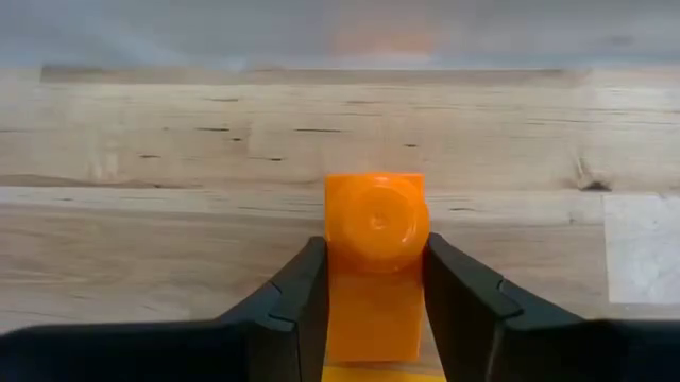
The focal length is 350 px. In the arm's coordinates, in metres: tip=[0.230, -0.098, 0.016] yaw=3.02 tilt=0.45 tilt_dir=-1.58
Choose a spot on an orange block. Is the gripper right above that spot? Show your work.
Orange block: pixel (374, 229)
Spot straight below the gripper: (379, 250)
Error right in the picture ≈ -0.002 m
Error up in the picture ≈ 0.007 m
Picture right, in the arm's axes = (cos(yaw), sin(yaw)) = (cos(3.02), sin(3.02)) = (-0.993, 0.121)
Picture up, in the arm's axes = (-sin(yaw), cos(yaw)) = (-0.121, -0.993)
Move = error right × picture right + error up × picture up = -0.002 × (-0.993, 0.121) + 0.007 × (-0.121, -0.993) = (0.001, -0.007) m
Target = tip + move = (0.230, -0.098) + (0.001, -0.007) = (0.231, -0.105) m
Length of the move = √(0.001² + (-0.007)²) = 0.007 m
Lined up (within 0.02 m)? 0.007 < 0.02, so yes
